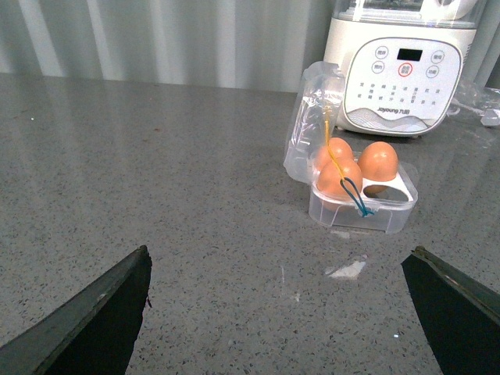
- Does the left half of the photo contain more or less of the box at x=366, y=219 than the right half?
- less
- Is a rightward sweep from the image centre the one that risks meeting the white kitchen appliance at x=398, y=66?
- yes
